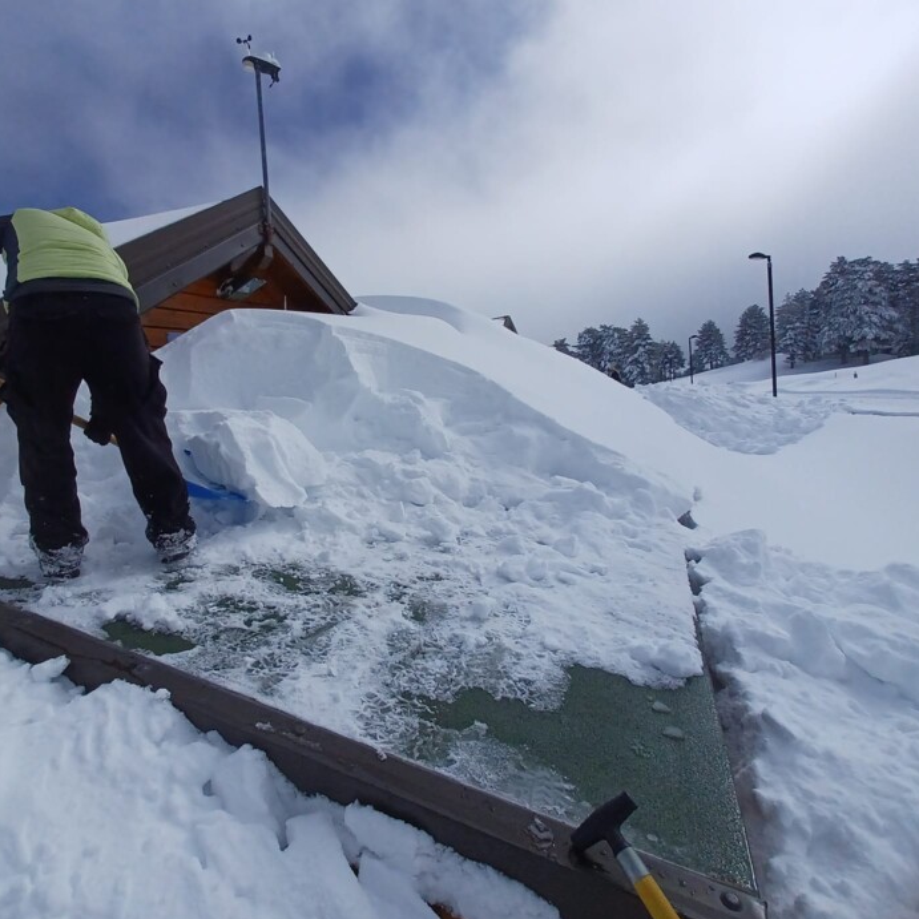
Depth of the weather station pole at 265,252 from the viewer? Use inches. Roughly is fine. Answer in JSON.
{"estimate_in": 154}
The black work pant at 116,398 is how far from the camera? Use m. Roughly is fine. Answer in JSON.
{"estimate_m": 1.84}
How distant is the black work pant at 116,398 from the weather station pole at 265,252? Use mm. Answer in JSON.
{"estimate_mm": 2322}
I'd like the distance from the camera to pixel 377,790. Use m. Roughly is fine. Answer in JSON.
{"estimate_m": 1.12}
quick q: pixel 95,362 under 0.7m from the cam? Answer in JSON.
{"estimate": false}
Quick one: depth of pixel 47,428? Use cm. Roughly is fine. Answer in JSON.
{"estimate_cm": 176}
